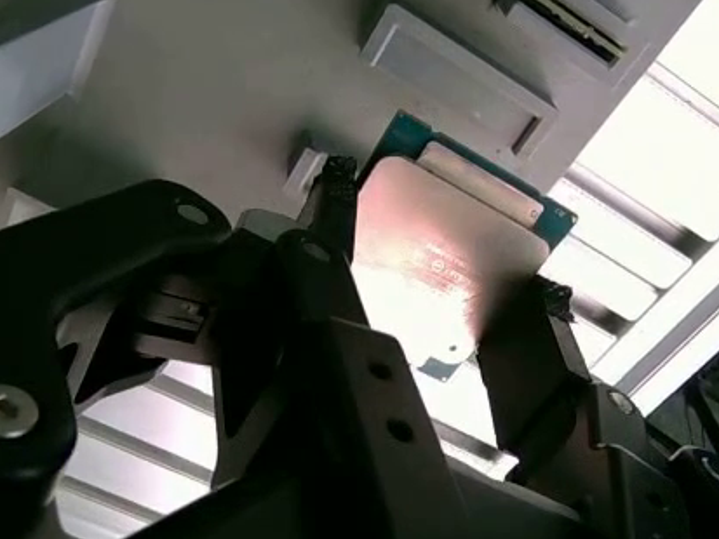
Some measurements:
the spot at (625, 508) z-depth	84 millimetres.
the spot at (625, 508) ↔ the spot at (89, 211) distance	82 millimetres.
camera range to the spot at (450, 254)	145 millimetres.
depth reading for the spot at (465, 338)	155 millimetres.
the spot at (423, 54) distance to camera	193 millimetres.
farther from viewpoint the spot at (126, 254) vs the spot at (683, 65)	The spot at (683, 65).
